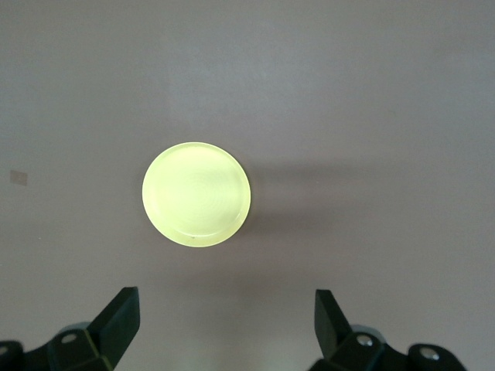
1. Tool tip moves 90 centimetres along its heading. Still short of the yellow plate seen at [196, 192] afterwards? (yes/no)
No
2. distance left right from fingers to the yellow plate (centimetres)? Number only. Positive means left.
7.8
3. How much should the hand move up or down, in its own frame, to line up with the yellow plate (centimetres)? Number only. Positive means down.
-0.7
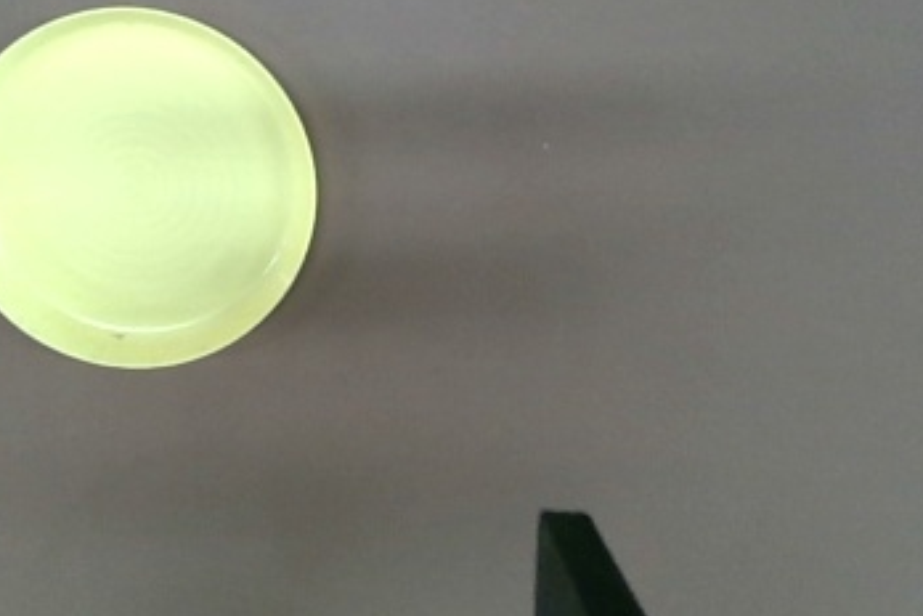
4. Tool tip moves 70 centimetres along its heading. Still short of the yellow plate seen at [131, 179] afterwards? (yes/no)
No
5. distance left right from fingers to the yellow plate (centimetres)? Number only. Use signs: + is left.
7.8
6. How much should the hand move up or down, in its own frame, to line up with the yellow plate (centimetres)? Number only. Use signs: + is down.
-0.6
